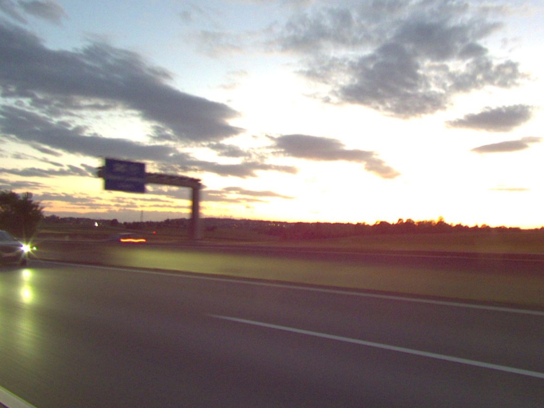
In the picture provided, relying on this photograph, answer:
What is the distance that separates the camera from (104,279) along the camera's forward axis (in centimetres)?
1489

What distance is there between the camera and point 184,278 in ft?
48.5

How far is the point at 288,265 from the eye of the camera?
13.2 meters

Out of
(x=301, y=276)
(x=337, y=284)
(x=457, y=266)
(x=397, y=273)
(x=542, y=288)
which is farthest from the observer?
(x=301, y=276)

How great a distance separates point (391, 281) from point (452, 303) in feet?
6.29

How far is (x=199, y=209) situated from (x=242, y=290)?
41627mm

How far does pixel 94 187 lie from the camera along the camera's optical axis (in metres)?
45.2

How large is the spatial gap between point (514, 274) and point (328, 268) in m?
4.49

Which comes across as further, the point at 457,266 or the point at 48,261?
the point at 48,261

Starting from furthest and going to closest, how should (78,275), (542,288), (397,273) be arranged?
(78,275)
(397,273)
(542,288)

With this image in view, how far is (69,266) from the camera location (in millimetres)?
20599

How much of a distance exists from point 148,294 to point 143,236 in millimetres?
34245

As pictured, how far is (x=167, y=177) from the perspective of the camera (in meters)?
51.3

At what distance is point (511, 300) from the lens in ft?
28.8

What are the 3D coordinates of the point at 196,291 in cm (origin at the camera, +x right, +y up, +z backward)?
(-173, -197, -1152)

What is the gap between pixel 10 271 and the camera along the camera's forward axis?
18.6 metres

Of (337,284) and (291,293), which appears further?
(337,284)

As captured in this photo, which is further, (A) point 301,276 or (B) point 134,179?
(B) point 134,179

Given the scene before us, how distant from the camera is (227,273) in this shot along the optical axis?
48.1 ft

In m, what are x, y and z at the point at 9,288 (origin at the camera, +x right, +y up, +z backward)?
(-6.65, -2.10, -13.02)

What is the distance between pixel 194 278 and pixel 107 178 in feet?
110

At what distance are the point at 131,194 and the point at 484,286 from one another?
4146 centimetres

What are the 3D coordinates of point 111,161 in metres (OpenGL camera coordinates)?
(-14.36, 3.71, -45.75)
